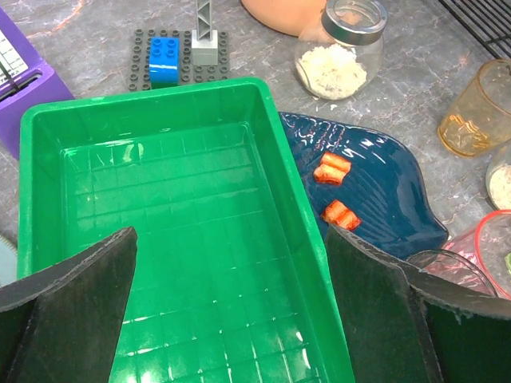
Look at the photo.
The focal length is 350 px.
For alignment with the green tray located at (x=166, y=161), would you move the gripper left or right? Reply in plain English.

Confirmed: left.

Robot self-check: advance 4 inches in gripper direction; still short of the green tray located at (x=166, y=161)? True or false?

True

